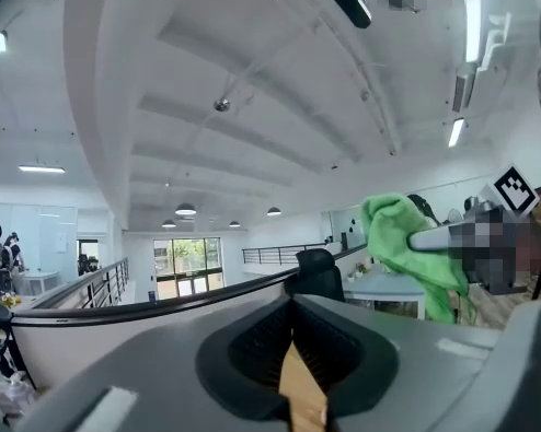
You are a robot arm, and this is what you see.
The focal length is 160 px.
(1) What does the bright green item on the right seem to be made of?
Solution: Soft fabric, like a towel
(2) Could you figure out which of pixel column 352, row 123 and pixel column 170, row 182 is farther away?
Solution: pixel column 170, row 182
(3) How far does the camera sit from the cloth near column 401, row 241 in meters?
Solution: around 0.17 metres
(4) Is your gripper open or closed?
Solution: It looks closed, or nearly closed
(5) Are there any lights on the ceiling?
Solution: Yes, several
